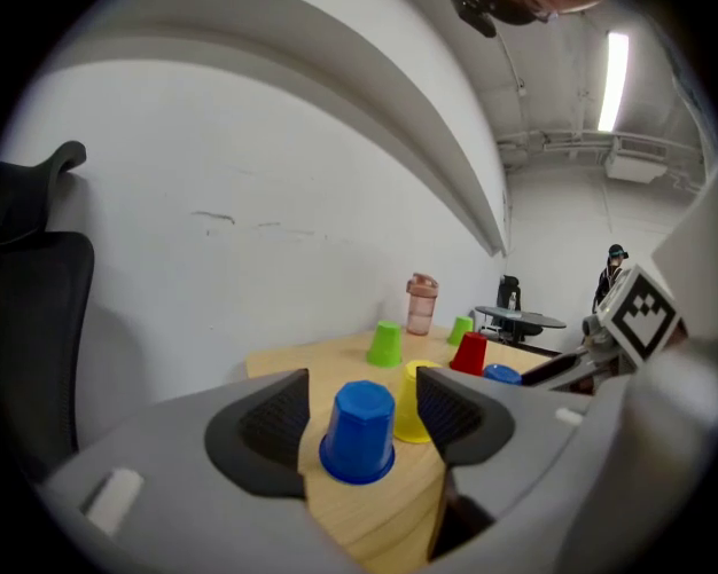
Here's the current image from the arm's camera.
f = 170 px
**Question:** Camera distance of the point at (492, 296) (inches)? Leave out the unit.
**Answer:** 82.4

**Question:** Which lies at a shorter distance from the camera: the point at (260, 347) or the point at (483, 359)?
**Answer:** point at (483, 359)

**Question:** closer one? the point at (286, 164) / the point at (217, 259)
**Answer:** point at (217, 259)

**Question:** Camera distance of the point at (282, 370) (inches)? Leave out the unit.
**Answer:** 10.1

**Question:** what depth is the point at (209, 241) at
Give it in inches. Leave out the unit.
**Answer:** 9.7

**Question:** Could you tell me how far apart the point at (282, 370) and the point at (492, 296) really are (inches)? Leave out the unit.
**Answer:** 107.9

**Question:** In three-dimensional space, how far apart are the point at (217, 259) and the point at (209, 241) (inches)? Leave out the unit.
**Answer:** 1.4

